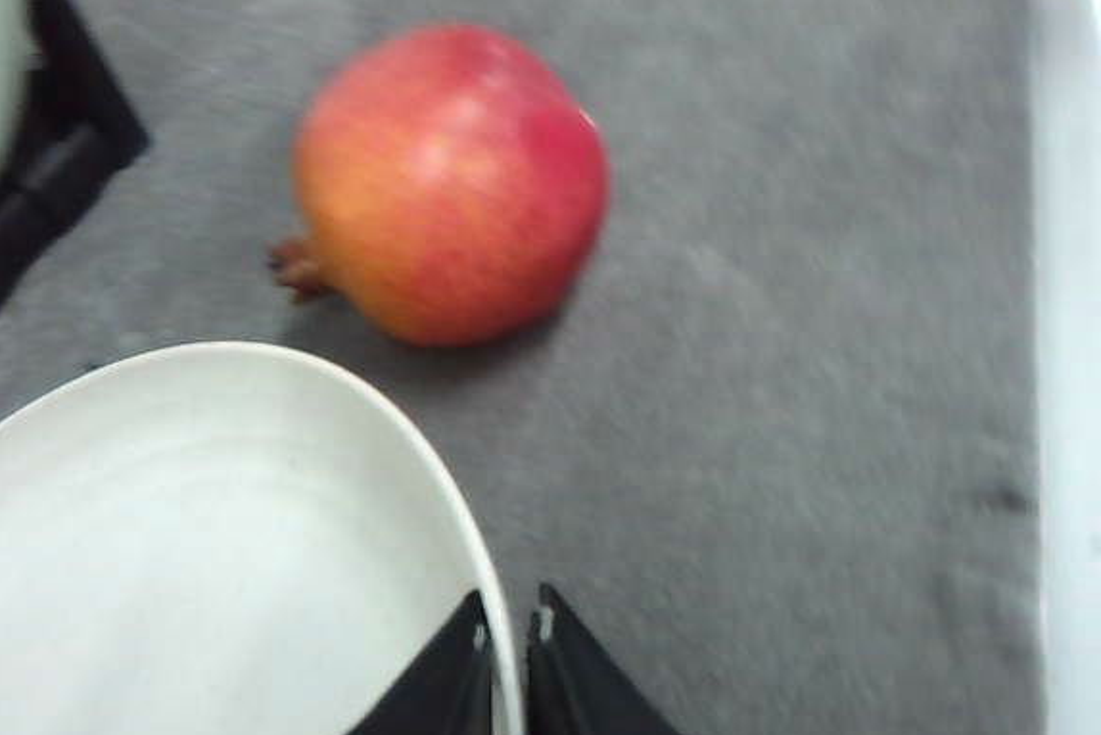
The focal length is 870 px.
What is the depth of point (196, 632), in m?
0.172
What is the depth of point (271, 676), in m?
0.161
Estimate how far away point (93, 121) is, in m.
0.324
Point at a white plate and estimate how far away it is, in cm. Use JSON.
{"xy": [169, 580], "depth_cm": 18.0}
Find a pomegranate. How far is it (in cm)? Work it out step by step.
Pixel: (451, 167)
Opposite edges: (297, 128), (594, 239)
Apparent span = √((594 − 297)² + (239 − 128)²) = 317 px
Physical span ≈ 7.8 cm
Depth = focal length × physical span / apparent span = 870 × 7.8 / 317 = 21.4 cm
